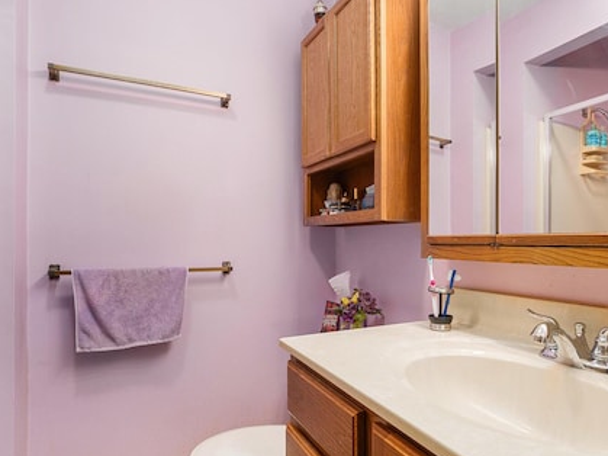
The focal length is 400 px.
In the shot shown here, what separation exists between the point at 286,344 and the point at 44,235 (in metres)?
1.05

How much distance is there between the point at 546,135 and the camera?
91 cm

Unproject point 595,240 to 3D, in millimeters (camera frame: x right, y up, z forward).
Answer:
(579, -25, 754)

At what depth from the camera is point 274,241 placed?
6.20ft

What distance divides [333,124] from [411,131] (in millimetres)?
337

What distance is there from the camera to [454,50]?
116 centimetres

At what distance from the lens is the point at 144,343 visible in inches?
62.2

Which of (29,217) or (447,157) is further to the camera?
(29,217)

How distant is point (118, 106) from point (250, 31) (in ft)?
2.22

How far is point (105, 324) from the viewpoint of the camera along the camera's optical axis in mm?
1539

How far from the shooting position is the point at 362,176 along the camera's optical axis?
5.61 ft

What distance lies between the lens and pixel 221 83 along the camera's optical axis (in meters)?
1.82

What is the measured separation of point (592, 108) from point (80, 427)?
191 cm

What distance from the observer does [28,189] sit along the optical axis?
1.53 metres

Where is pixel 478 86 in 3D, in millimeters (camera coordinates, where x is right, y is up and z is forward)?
(491, 395, 1104)

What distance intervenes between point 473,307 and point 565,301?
0.90ft

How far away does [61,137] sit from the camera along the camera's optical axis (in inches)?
62.2

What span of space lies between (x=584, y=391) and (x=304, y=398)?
599mm

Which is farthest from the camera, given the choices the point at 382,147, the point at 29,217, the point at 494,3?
the point at 29,217

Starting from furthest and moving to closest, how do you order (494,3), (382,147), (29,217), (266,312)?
(266,312)
(29,217)
(382,147)
(494,3)

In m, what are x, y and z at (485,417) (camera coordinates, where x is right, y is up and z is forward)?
(0.41, -0.43, 0.86)

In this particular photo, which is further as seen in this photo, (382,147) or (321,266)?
(321,266)

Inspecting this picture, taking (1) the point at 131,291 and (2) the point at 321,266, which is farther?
(2) the point at 321,266
